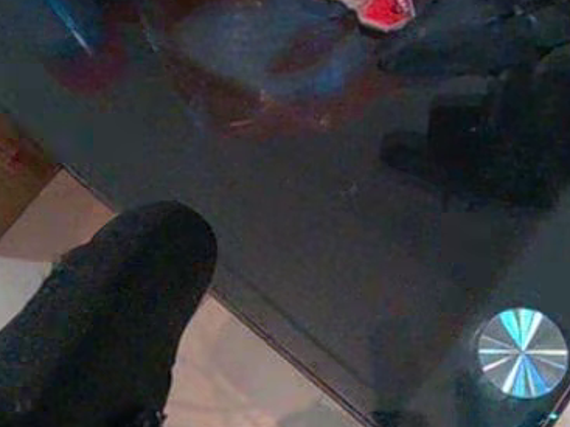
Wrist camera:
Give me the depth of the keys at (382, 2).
0.244 metres.
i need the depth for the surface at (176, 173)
0.238 metres.
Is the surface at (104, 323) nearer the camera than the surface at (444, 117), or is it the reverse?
The surface at (104, 323).
